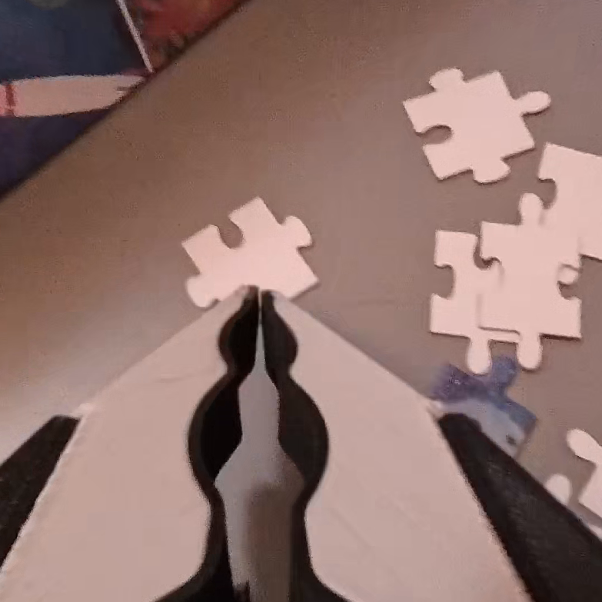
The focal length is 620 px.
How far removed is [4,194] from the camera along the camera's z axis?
0.186m

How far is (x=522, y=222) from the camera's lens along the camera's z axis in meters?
0.186

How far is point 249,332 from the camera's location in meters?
0.126

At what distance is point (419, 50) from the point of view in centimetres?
20.5

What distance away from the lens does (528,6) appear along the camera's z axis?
211 mm
